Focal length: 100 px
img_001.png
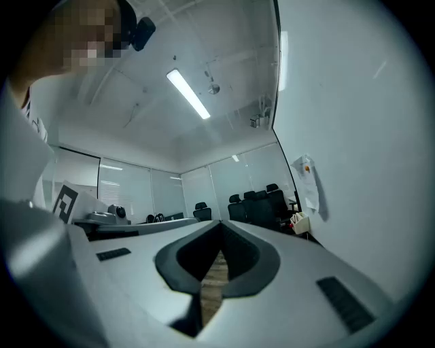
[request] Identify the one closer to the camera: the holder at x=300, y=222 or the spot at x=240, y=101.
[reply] holder at x=300, y=222
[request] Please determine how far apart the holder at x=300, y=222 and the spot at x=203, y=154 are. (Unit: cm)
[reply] 310
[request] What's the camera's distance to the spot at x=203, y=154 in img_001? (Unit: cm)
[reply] 332
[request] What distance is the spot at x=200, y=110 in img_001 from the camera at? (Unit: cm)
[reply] 177
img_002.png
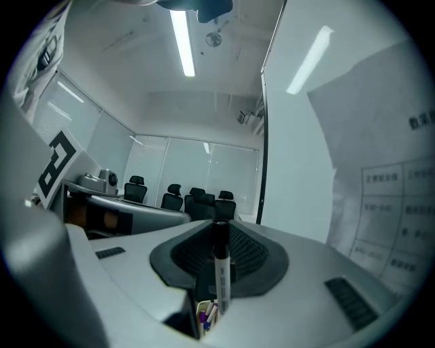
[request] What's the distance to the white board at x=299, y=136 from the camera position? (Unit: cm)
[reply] 11
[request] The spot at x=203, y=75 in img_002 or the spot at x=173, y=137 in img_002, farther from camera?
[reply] spot at x=173, y=137 in img_002
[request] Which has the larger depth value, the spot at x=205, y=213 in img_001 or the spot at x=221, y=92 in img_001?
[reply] spot at x=205, y=213 in img_001
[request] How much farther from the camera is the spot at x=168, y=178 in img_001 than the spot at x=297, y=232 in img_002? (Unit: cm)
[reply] 287
